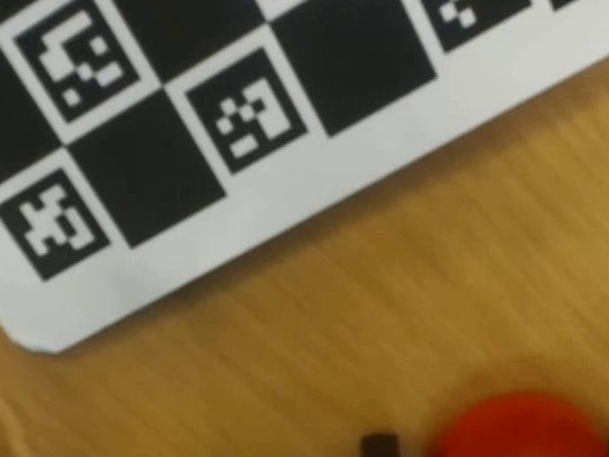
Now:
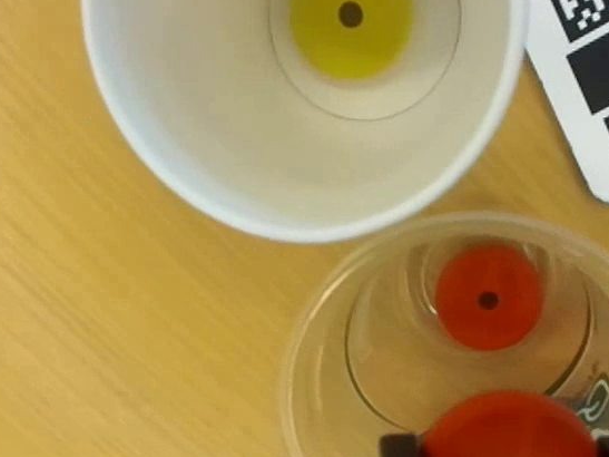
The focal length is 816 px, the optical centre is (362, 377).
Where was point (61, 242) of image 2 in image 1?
out of view
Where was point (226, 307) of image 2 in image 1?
out of view
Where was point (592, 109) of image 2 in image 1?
out of view
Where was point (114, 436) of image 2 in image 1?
out of view
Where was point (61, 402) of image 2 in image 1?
out of view
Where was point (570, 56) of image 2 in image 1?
out of view
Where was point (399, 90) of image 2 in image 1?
out of view
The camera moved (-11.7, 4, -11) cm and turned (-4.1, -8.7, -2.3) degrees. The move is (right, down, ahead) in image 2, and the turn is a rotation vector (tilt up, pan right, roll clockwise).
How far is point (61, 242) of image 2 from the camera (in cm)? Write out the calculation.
Match in image 1: out of view, so can't triangulate
Depth ~ 31.0 cm
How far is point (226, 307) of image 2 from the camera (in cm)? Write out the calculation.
Match in image 1: out of view, so can't triangulate
Depth ~ 31.1 cm
